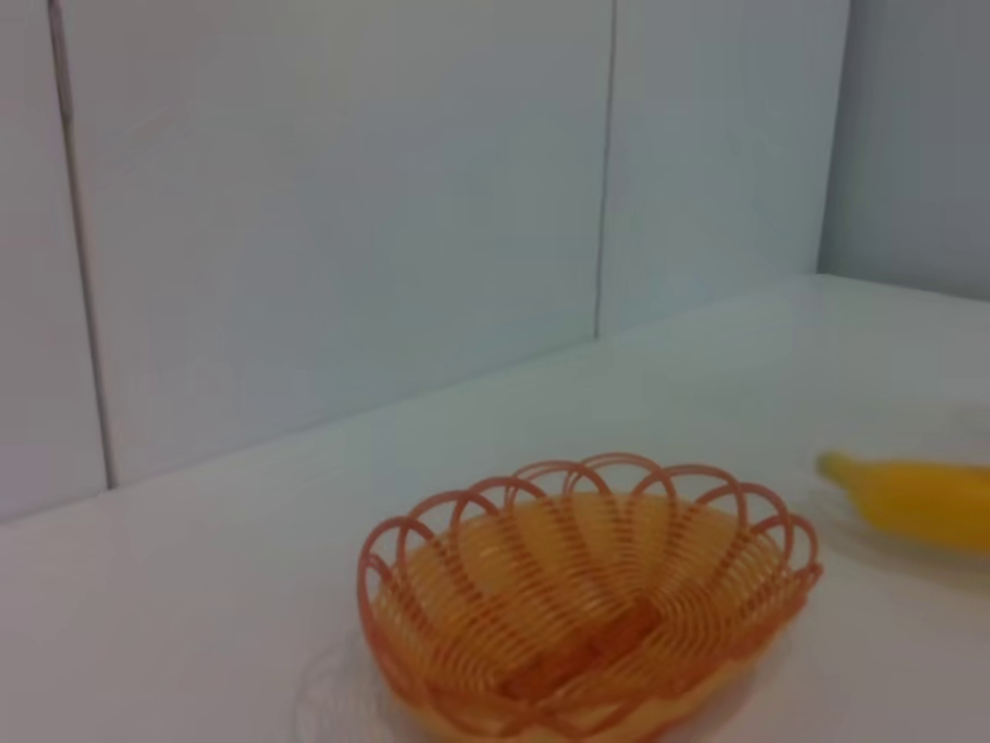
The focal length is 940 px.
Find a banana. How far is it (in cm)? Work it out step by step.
Position in the image: (911, 500)
Opposite edges: (900, 536), (907, 462)
Size in the image = √((907 − 900)² + (536 − 462)²) = 74 px
Real size ≈ 3.3 cm
Depth = focal length × real size / size in the image = 940 × 3.3 / 74 = 41.9 cm
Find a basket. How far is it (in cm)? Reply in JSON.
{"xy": [588, 595], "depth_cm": 36.0}
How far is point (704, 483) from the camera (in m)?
0.485
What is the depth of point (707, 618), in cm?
34.5
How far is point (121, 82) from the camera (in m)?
0.418
